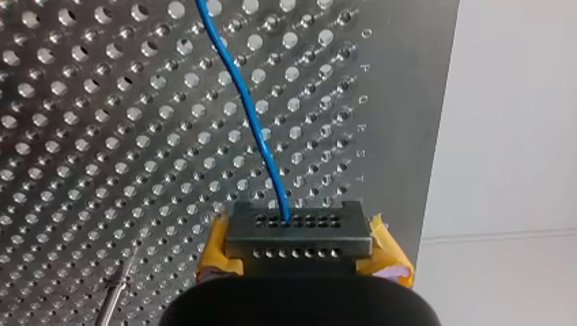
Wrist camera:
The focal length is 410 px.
Is it the case that the surface at (316, 52) lies farther from the camera than the surface at (215, 186)? (yes/no)
no
Depth estimate for the surface at (110, 213), please. (in inches) Answer in a sentence.
It's 12.1 in away.
The surface at (170, 110) — depth? (in inches) Tell me briefly.
Around 10.2 in.
Compute the norm of the vector from the surface at (316, 52) to the surface at (215, 186). (in inches) Tell me briefly.
~4.7 in
What's the 3D distance the surface at (170, 110) to the surface at (114, 165)? (in inches) Tell me briefly.
2.3 in or so.
How far is the surface at (67, 213) from me, looking through this camera? (in inches) Answer in a sentence.
The surface at (67, 213) sits about 12.0 in away.
Which sits closer to the camera, the surface at (51, 18) or the surface at (114, 165), in this frame? Answer in a sentence.
That would be the surface at (51, 18).
